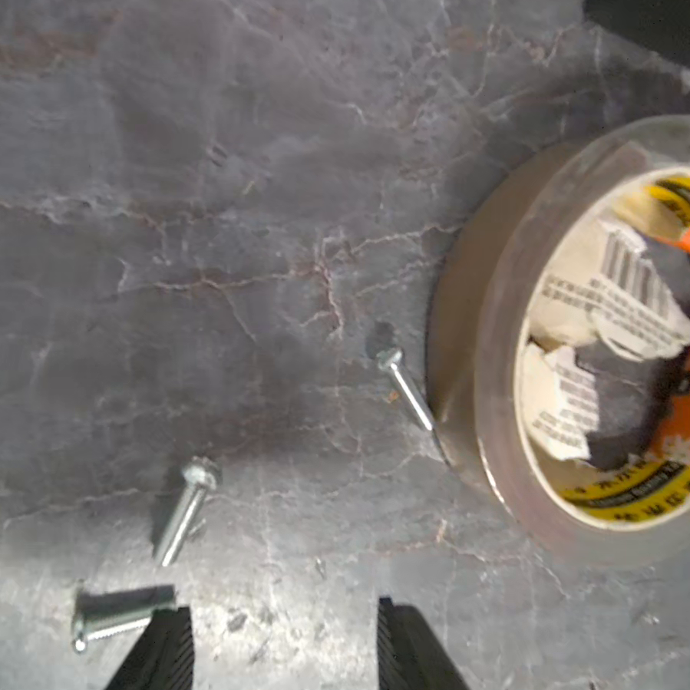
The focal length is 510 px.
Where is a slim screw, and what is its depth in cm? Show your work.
Location: (201, 473)
Opposite edges: (157, 561), (209, 459)
Apparent size = sqrt((209 - 157)^2 + (561 - 459)^2) = 114 px
Physical size ≈ 2.5 cm
Depth = focal length * physical size / apparent size = 510 * 2.5 / 114 = 11.2 cm
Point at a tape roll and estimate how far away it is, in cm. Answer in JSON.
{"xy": [625, 515], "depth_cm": 12.9}
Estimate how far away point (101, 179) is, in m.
0.101
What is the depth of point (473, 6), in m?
0.115
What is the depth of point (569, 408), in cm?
12.5
